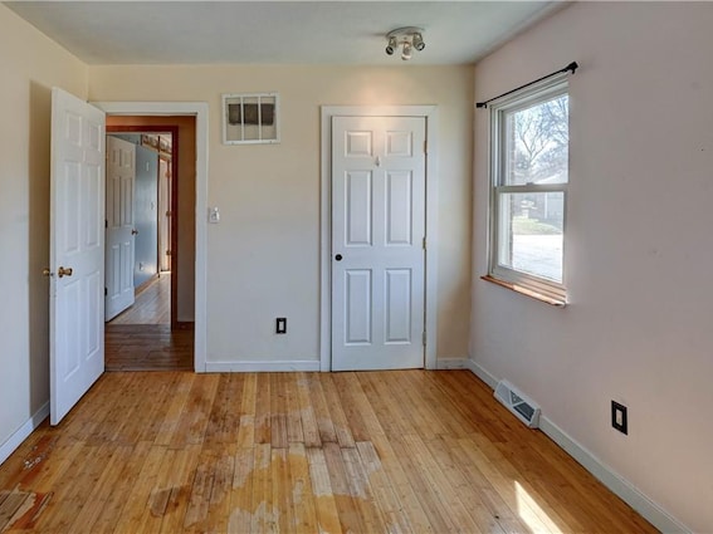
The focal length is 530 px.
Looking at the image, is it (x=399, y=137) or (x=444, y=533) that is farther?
(x=399, y=137)

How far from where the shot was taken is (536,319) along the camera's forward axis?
3.01 m

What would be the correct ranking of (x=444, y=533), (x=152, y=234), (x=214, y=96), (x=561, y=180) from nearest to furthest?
(x=444, y=533) < (x=561, y=180) < (x=214, y=96) < (x=152, y=234)

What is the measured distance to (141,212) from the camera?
23.6ft

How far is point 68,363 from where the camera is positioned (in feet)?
10.1

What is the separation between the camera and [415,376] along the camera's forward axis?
12.6ft

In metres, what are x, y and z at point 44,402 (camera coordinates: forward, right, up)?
(3.02, -1.79, -0.78)

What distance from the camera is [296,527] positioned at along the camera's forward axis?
2.00 m

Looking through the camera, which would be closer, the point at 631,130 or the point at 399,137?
the point at 631,130

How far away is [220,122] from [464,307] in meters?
2.25

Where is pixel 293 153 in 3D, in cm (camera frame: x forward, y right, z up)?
(381, -45, 82)

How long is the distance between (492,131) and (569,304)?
1.48 m

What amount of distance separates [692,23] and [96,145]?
10.8 ft

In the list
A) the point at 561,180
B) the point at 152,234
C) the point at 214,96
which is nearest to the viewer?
the point at 561,180

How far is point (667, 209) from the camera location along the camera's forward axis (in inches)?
78.3

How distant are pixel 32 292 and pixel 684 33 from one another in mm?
3234

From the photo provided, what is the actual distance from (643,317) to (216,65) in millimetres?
3131

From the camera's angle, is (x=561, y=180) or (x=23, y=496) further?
(x=561, y=180)

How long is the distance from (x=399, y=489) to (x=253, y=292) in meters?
2.00

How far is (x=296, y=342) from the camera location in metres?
3.94

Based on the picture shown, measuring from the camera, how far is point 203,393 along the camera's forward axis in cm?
345

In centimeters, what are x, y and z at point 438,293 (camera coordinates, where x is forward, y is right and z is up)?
(398, 61, -20)

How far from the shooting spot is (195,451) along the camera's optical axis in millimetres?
2619
